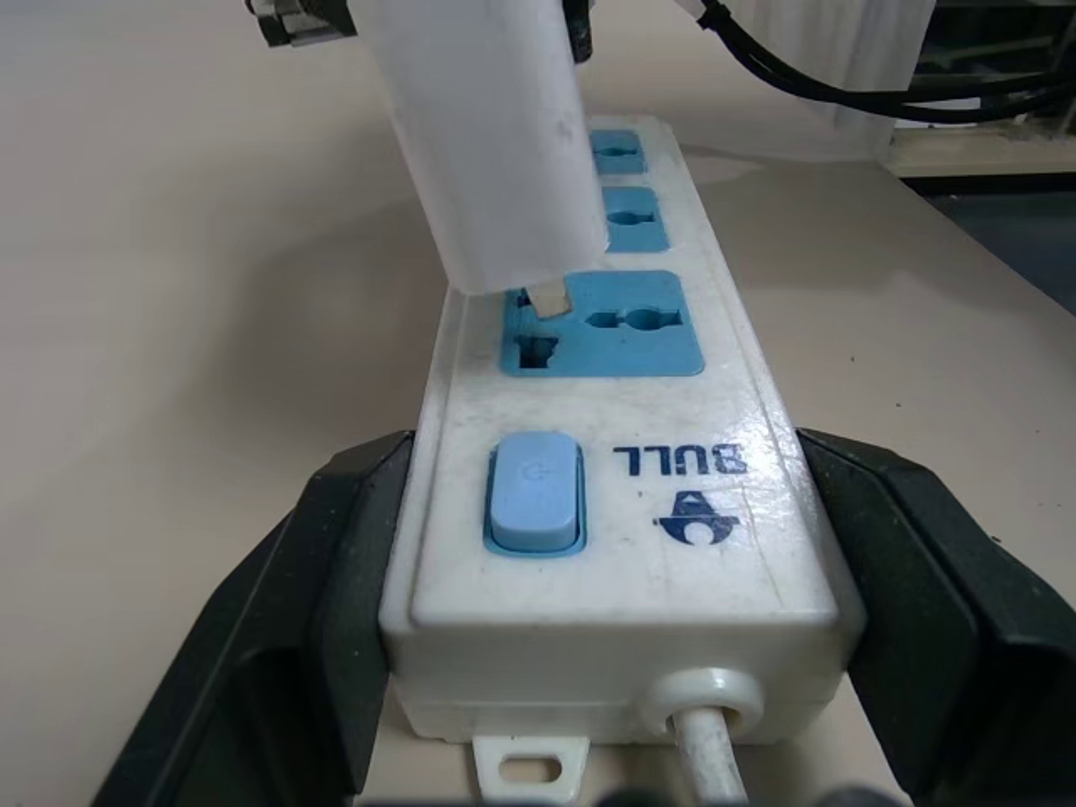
- Estimate the blue rocker switch's real width, not how big it looks in the image. I need it in centimeters. Round it.
- 1 cm
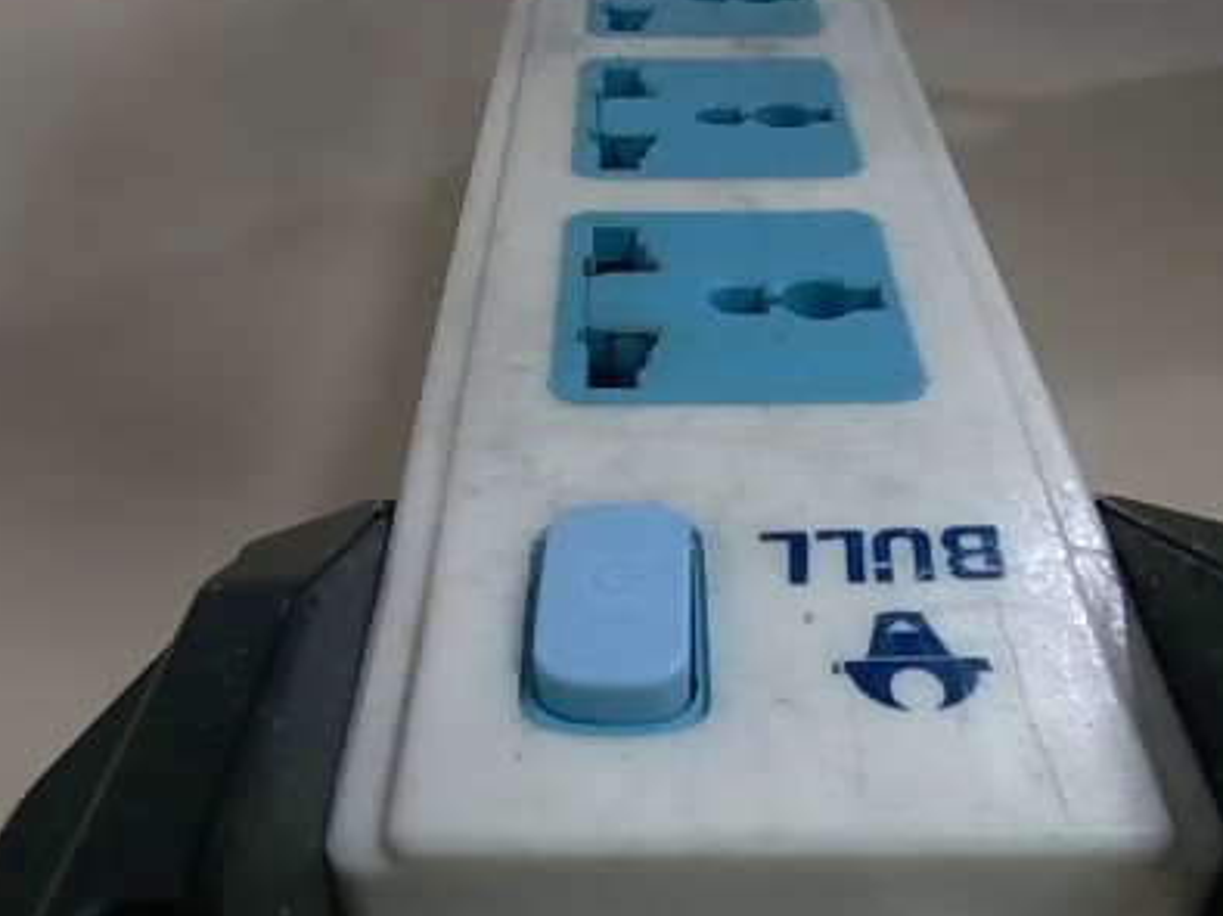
- Estimate the blue switch's real width, not how big it looks in the image. I need it in centimeters. Round it.
- 1 cm
